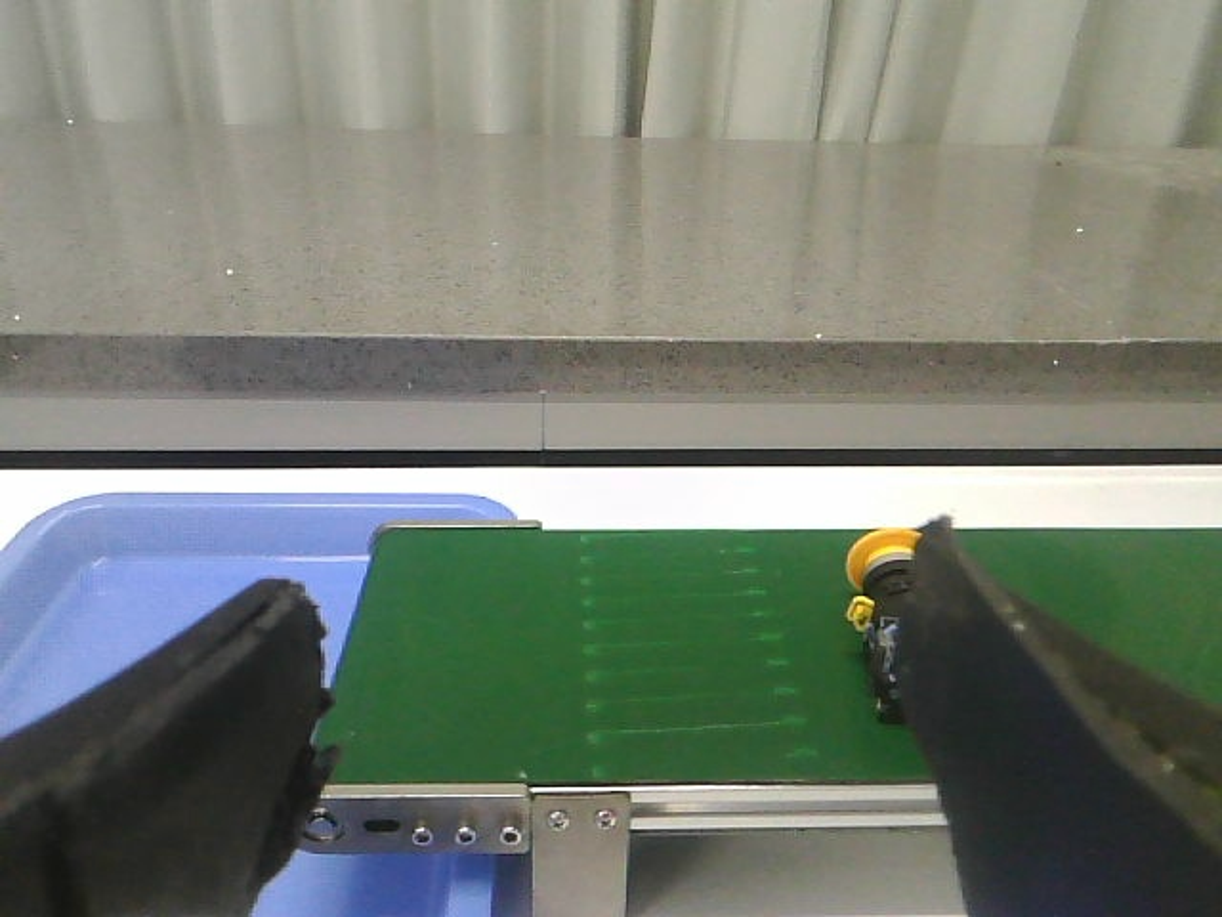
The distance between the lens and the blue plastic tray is 506 mm.
